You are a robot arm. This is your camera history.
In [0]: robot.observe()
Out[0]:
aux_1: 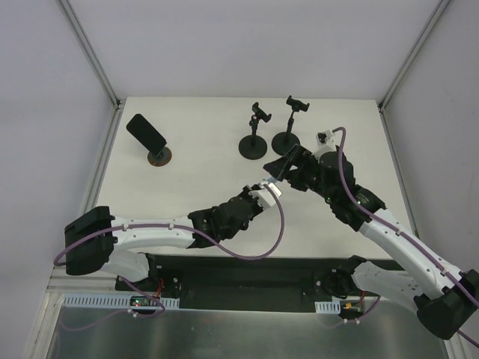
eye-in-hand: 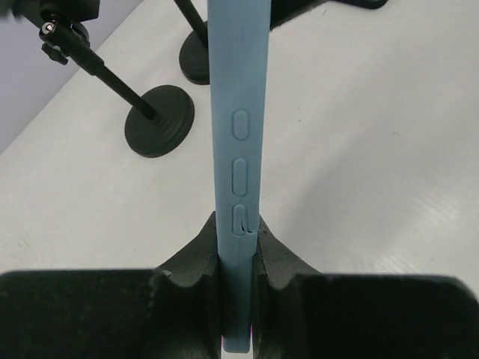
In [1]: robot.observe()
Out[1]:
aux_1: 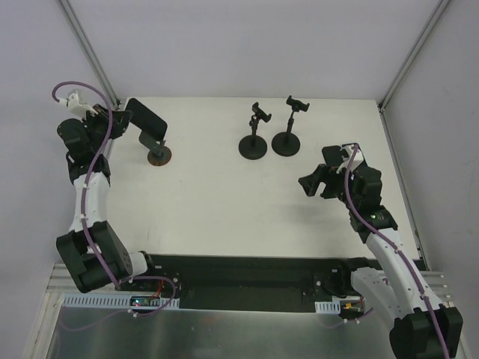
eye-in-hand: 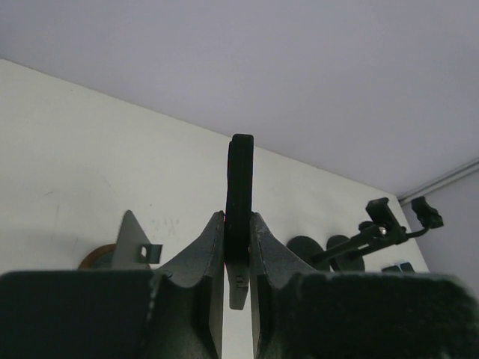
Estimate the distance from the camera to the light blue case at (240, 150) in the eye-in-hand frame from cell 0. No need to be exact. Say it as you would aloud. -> Sixty-eight millimetres.
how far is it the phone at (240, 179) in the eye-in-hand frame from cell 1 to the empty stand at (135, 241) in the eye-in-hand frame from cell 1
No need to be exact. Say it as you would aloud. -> Two hundred three millimetres.
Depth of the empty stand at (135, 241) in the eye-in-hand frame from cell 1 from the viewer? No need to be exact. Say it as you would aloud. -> Three hundred five millimetres.
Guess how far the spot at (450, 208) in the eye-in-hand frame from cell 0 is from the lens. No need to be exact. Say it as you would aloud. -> Two hundred fifty-two millimetres.
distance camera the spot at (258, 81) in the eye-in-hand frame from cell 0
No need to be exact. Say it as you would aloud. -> Sixty-one millimetres.
